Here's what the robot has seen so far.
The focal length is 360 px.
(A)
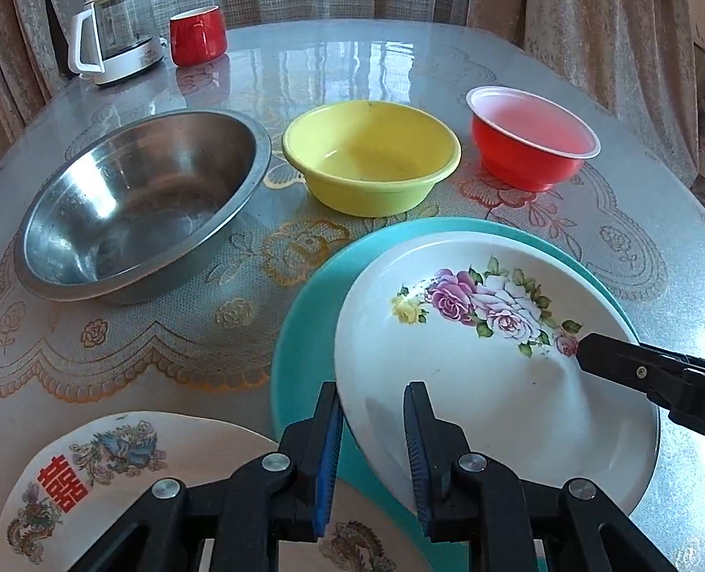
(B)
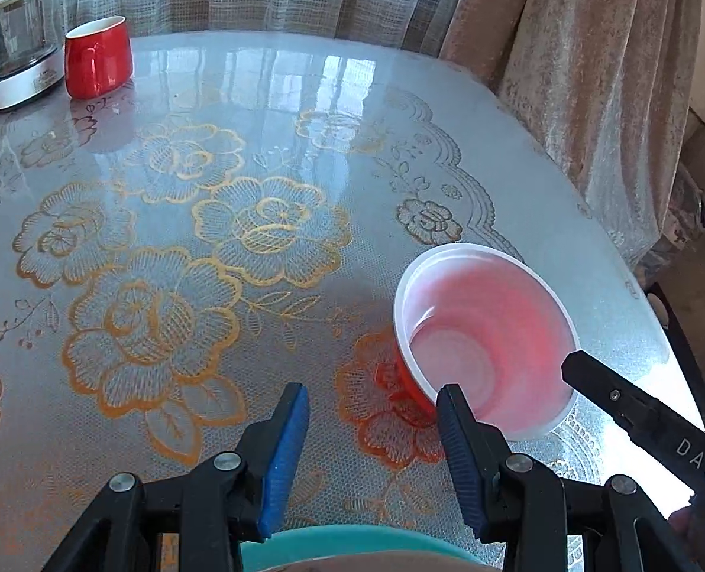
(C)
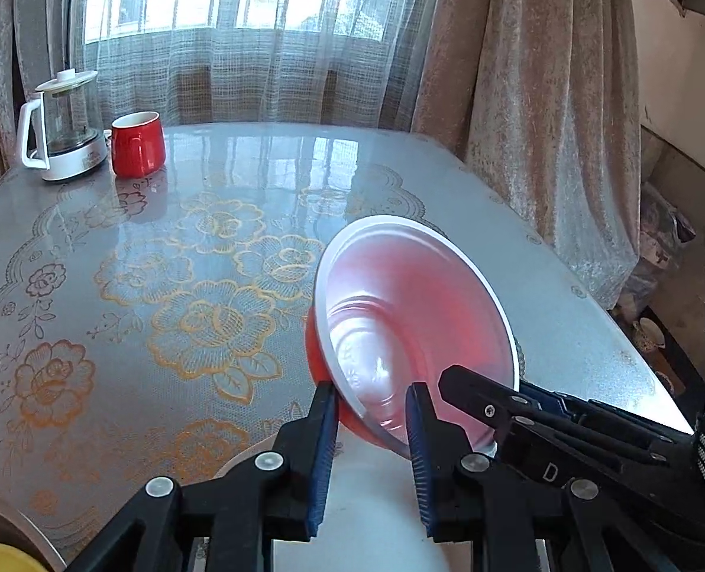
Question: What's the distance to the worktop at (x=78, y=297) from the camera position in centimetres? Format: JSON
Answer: {"result_cm": 28.9}

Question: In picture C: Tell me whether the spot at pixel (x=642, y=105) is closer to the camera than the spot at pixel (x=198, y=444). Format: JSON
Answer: {"result": false}

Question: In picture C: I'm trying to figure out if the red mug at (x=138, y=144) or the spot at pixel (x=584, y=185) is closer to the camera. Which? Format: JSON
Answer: {"result": "red mug at (x=138, y=144)"}

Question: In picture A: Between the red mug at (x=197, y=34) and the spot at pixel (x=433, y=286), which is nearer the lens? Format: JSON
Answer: {"result": "spot at pixel (x=433, y=286)"}

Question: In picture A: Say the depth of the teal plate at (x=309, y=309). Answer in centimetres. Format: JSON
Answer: {"result_cm": 17.4}

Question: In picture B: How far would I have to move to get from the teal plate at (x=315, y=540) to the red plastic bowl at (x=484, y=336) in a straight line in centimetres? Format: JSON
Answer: {"result_cm": 16.1}

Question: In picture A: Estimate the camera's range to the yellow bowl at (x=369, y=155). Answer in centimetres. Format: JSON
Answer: {"result_cm": 26.8}

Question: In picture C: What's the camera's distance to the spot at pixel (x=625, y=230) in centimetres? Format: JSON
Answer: {"result_cm": 111.9}

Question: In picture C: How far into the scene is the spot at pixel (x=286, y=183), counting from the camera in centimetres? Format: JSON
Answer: {"result_cm": 51.4}

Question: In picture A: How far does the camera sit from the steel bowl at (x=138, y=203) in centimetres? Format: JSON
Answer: {"result_cm": 23.3}

